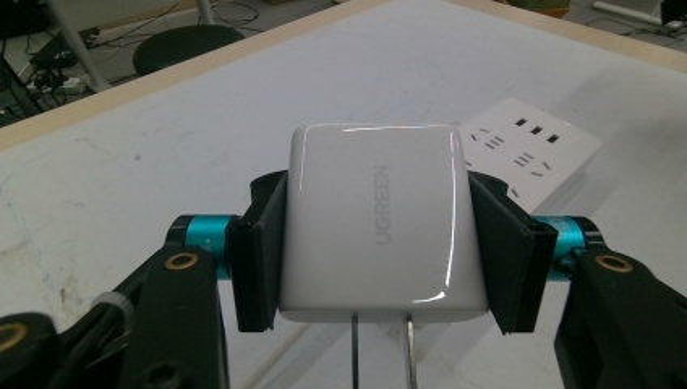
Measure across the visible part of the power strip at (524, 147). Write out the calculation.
Physical span: about 8.6 cm
Endpoints: (482, 115), (571, 182)
Apparent span = sqrt((571 - 482)^2 + (182 - 115)^2) = 111 px
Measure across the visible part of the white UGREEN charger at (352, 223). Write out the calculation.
Physical span: about 4.8 cm
Endpoints: (287, 223), (473, 223)
Apparent span = 473 - 287 = 186 px
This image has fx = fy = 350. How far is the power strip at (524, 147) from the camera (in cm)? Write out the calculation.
Distance = focal length * physical span / apparent span = 350 * 8.6 / 111 = 27.1 cm
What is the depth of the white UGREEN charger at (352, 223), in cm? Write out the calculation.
Distance = focal length * physical span / apparent span = 350 * 4.8 / 186 = 9.0 cm
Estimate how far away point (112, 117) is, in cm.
34.3
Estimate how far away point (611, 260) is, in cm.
7.0
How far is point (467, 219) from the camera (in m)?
0.09
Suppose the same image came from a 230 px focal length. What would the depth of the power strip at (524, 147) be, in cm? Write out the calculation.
Distance = focal length * physical span / apparent span = 230 * 8.6 / 111 = 17.8 cm
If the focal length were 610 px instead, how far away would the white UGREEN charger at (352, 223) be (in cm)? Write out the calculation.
Distance = focal length * physical span / apparent span = 610 * 4.8 / 186 = 15.7 cm
